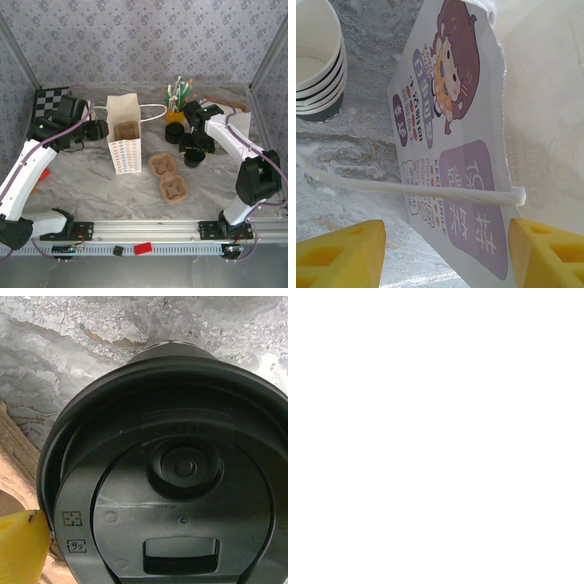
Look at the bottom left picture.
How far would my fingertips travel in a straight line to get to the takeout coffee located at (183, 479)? 23 millimetres
